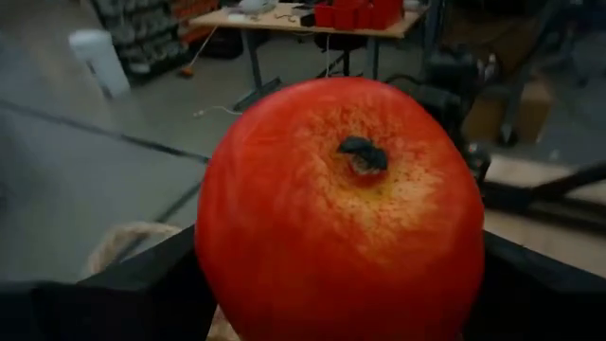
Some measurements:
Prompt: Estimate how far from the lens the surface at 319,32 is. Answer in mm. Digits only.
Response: 2487

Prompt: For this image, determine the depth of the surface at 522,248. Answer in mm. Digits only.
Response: 76

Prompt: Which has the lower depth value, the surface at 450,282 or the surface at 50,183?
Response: surface at 450,282

